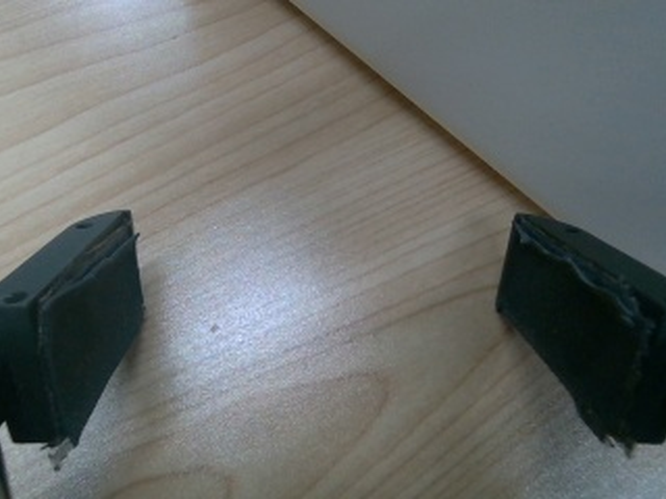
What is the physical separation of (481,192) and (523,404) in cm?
5.3

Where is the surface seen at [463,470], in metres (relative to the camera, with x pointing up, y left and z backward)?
(-0.044, -0.026, -0.092)

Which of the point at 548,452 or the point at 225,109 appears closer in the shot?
the point at 548,452

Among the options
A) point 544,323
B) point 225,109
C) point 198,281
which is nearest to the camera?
point 544,323

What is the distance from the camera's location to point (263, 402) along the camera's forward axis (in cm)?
9.3

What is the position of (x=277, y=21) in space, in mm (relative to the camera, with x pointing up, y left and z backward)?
(72, 18, -141)

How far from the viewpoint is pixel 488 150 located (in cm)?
11.8

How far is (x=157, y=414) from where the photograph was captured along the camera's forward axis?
89 millimetres

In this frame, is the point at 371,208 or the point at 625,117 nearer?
the point at 625,117

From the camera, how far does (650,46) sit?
0.08 m

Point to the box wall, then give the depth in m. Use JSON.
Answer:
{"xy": [579, 102], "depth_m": 0.096}

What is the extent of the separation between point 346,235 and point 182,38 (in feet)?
0.27

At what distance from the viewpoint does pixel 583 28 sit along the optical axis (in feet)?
0.29

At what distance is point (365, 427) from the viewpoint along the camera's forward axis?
3.69 inches

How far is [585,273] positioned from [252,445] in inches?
2.67

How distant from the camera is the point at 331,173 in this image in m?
0.12

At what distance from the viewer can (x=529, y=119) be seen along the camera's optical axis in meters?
0.11

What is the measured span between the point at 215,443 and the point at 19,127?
0.10 m
